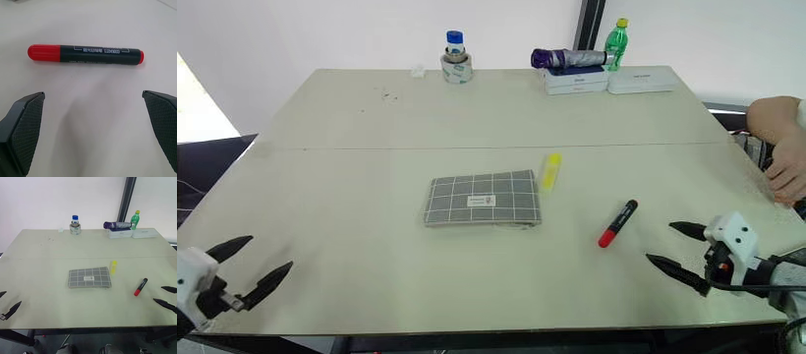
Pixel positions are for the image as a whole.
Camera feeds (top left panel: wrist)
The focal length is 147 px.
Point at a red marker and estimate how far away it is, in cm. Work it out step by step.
Position in the image: (84, 54)
Endpoints: (27, 52), (144, 56)
Size in pixels = sqrt((144 - 27)**2 + (56 - 52)**2) = 117 px
Physical size ~ 11.9 cm
Distance = focal length * physical size / size in pixels = 147 * 11.9 / 117 = 15.0 cm
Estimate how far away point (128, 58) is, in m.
0.152
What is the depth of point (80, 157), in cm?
10.4
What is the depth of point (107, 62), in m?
0.152
